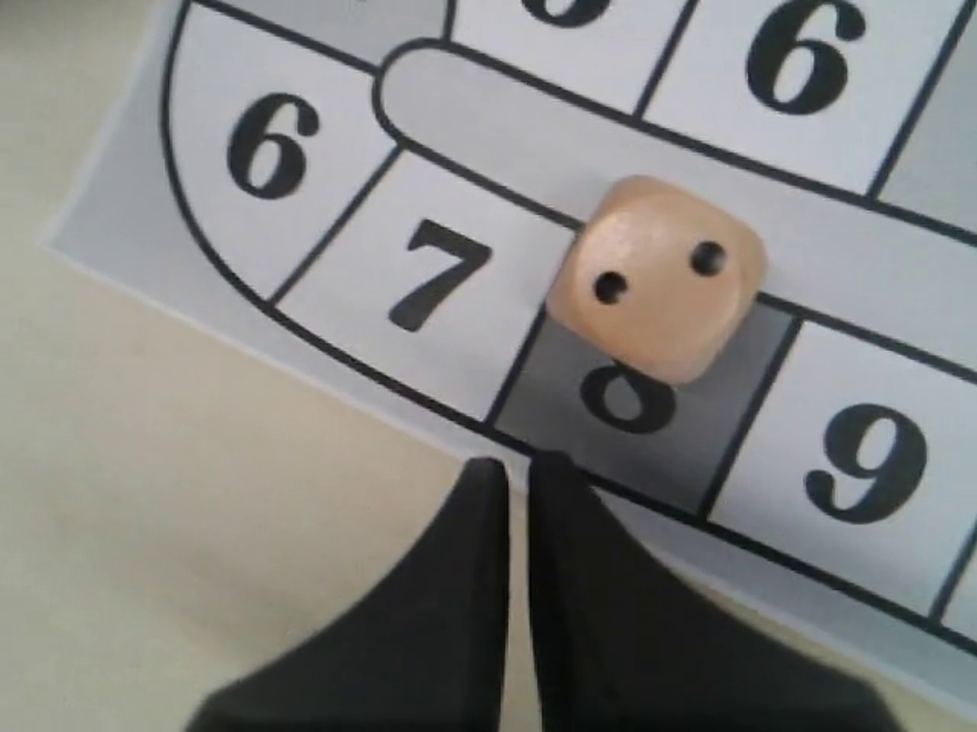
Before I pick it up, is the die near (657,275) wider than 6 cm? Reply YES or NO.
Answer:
NO
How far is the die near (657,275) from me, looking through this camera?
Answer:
4.8 in
